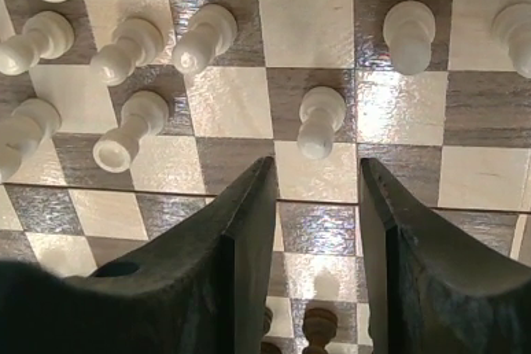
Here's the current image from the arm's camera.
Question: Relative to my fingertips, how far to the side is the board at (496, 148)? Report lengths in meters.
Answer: Right: 0.064 meters

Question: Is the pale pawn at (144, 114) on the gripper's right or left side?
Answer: Left

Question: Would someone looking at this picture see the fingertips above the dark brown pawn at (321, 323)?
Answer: Yes

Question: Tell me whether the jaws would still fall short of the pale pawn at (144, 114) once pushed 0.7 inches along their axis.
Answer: Yes

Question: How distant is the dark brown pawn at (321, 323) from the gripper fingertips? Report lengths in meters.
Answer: Approximately 0.123 meters

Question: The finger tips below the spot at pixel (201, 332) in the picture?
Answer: No

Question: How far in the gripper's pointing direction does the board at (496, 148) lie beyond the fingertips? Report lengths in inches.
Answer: Approximately 1.1 inches

